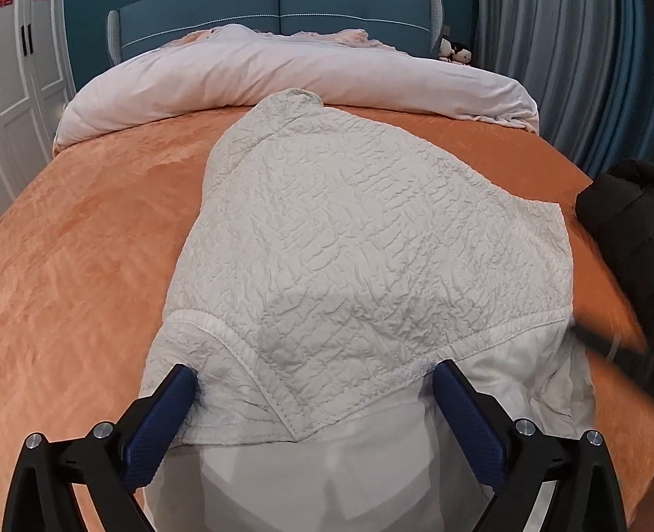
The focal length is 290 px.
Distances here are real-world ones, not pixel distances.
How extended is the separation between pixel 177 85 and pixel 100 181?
381mm

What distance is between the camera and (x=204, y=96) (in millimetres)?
652

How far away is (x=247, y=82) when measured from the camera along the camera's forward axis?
63.8cm

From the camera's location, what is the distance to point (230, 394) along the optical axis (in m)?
0.105

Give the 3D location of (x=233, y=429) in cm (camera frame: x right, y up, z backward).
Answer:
(-3.8, -6.7, -10.1)

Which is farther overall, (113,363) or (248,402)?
(113,363)

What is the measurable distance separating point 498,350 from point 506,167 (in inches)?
22.10

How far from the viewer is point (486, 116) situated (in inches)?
30.68

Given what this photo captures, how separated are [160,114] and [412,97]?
0.714 metres

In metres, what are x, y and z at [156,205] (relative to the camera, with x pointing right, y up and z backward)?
(-0.238, 0.089, -0.353)

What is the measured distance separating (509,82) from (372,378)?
3.989 ft

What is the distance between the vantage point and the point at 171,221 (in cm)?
32.5

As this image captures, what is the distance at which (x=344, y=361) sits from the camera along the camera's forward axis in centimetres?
11.5

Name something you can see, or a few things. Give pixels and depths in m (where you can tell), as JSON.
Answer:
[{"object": "large cream crinkled garment", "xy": [359, 252]}, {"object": "orange bedspread", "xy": [68, 277], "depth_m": 0.252}, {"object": "black puffy jacket", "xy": [637, 233]}, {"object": "rolled pale pink duvet", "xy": [265, 74], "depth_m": 0.627}]

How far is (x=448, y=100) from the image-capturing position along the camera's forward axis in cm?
70.8

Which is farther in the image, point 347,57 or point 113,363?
point 347,57

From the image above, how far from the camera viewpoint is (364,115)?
0.653 meters

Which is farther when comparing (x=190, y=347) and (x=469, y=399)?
(x=190, y=347)
